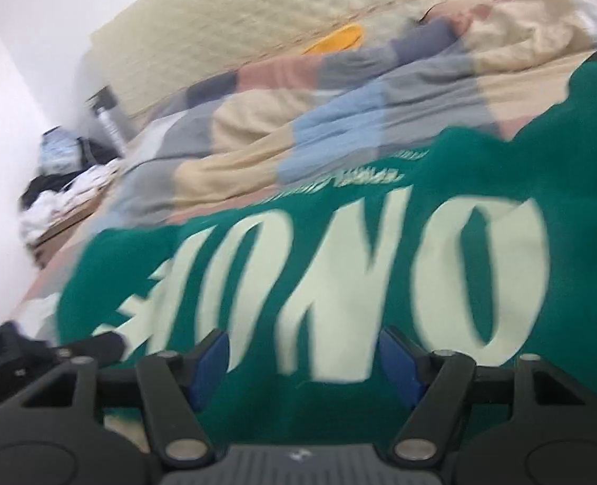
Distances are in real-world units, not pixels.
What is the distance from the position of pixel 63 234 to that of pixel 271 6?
1000 millimetres

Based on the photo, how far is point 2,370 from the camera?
0.127 metres

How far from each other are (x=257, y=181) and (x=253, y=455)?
0.606 metres

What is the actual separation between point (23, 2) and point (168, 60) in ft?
2.847

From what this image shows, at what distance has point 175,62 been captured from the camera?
1.138 meters

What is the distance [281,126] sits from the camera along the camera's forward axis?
2.567ft

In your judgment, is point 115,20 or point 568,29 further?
point 115,20

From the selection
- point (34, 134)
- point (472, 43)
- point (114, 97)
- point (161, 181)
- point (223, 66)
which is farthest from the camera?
point (34, 134)

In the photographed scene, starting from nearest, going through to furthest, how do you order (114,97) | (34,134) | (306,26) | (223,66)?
(306,26) → (223,66) → (114,97) → (34,134)

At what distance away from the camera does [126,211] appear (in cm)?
84.6

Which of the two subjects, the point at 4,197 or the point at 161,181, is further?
the point at 4,197

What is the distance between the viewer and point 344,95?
2.247ft

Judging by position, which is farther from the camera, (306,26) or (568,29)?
(306,26)

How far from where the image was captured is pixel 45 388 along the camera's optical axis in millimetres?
73

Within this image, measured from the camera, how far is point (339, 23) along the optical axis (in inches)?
38.71

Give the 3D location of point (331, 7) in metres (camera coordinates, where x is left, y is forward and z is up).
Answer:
(-0.091, 0.960, 0.656)

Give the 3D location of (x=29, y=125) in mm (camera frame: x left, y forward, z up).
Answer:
(1188, 1397, 523)

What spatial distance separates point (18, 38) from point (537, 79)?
74.30 inches

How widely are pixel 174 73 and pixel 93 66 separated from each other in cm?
45.2

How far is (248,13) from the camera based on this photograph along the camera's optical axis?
101.2 centimetres

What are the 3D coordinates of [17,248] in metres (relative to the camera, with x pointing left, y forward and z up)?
(1.086, 1.251, -0.019)

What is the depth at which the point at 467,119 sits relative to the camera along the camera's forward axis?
1.649ft

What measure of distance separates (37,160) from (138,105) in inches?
23.70
